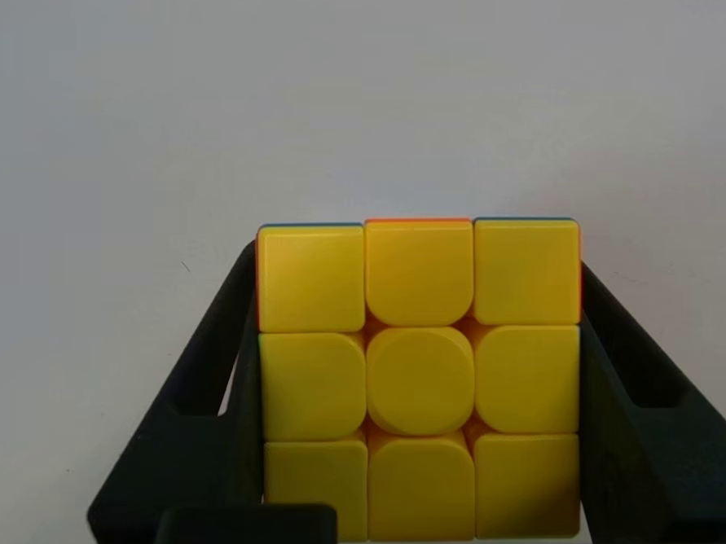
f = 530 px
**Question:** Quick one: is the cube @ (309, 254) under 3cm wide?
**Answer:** yes

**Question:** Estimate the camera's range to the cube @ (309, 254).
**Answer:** I'd estimate 9.6cm.

